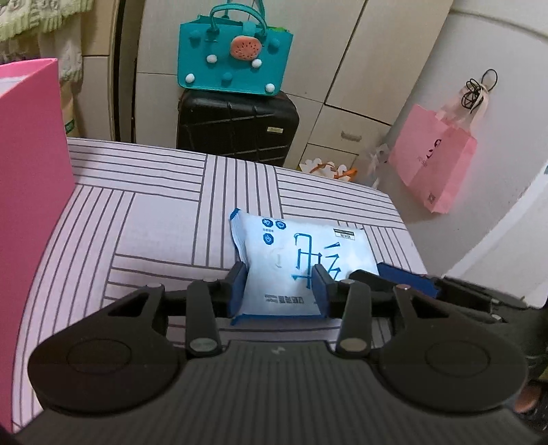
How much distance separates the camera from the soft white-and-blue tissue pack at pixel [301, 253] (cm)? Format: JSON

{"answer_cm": 17.5}

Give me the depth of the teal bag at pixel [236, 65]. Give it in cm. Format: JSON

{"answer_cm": 60.4}

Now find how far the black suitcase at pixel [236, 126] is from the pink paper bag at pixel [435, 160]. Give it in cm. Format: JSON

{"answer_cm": 60.8}

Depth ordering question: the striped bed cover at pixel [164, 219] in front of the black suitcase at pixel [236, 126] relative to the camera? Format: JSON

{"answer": true}

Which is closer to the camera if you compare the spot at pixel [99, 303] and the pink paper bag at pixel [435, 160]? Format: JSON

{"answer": "spot at pixel [99, 303]"}

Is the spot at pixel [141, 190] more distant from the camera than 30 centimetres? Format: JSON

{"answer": false}

